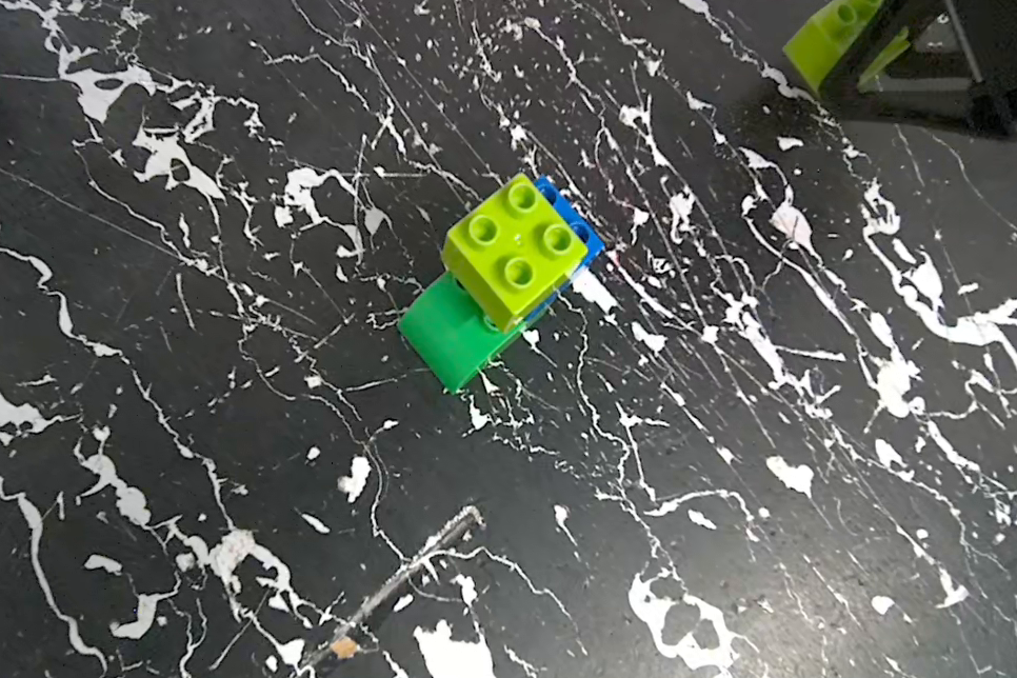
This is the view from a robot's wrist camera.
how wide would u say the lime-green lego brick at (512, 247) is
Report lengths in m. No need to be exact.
0.03 m
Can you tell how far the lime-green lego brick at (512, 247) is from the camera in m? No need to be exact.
0.21 m
